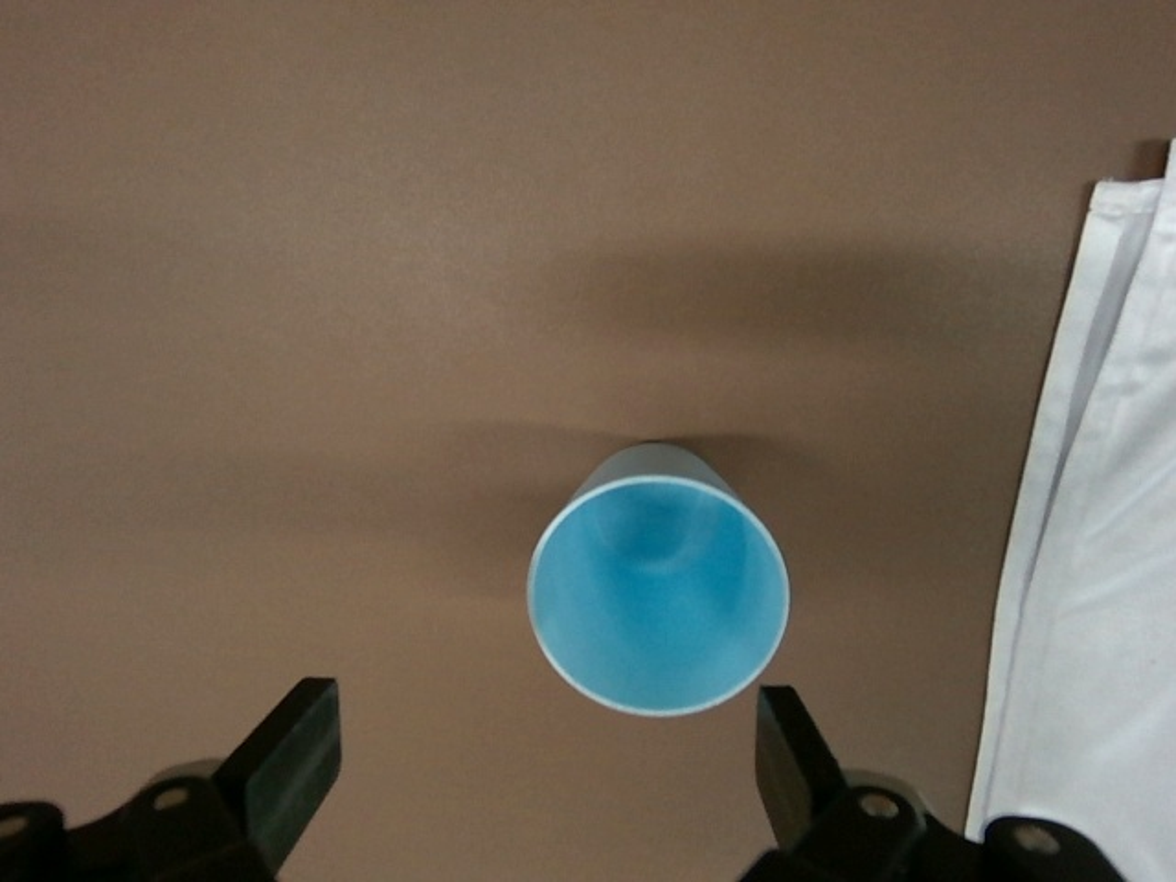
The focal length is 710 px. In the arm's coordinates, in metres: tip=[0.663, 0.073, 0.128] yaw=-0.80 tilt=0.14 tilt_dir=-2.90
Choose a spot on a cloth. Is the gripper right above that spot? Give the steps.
Cloth: pixel (1079, 712)
Where the gripper would land: (589, 544)
Gap right in the picture ≈ 0.203 m
Gap up in the picture ≈ -0.079 m
Picture right, in the arm's axes = (cos(yaw), sin(yaw)) = (cos(-0.80), sin(-0.80)) = (0.697, -0.717)
Picture up, in the arm's axes = (-sin(yaw), cos(yaw)) = (0.717, 0.697)
Move = gap right × picture right + gap up × picture up = 0.203 × (0.697, -0.717) + (-0.079) × (0.717, 0.697) = (0.085, -0.201) m
Target = tip + move = (0.663, 0.073) + (0.085, -0.201) = (0.748, -0.128) m
Distance to move = √(0.085² + (-0.201)²) = 0.218 m
Lined up (within 0.02 m)? 0.218 ≥ 0.02, so no
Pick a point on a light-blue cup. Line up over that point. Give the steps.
Light-blue cup: pixel (658, 577)
Where the gripper would land: (589, 544)
Gap right in the picture ≈ 0.027 m
Gap up in the picture ≈ -0.017 m
Picture right, in the arm's axes = (cos(yaw), sin(yaw)) = (cos(-0.80), sin(-0.80)) = (0.697, -0.717)
Picture up, in the arm's axes = (-sin(yaw), cos(yaw)) = (0.717, 0.697)
Move = gap right × picture right + gap up × picture up = 0.027 × (0.697, -0.717) + (-0.017) × (0.717, 0.697) = (0.007, -0.031) m
Target = tip + move = (0.663, 0.073) + (0.007, -0.031) = (0.670, 0.042) m
Distance to move = √(0.007² + (-0.031)²) = 0.032 m
Lined up before the move (within 0.02 m)? 0.032 ≥ 0.02, so no
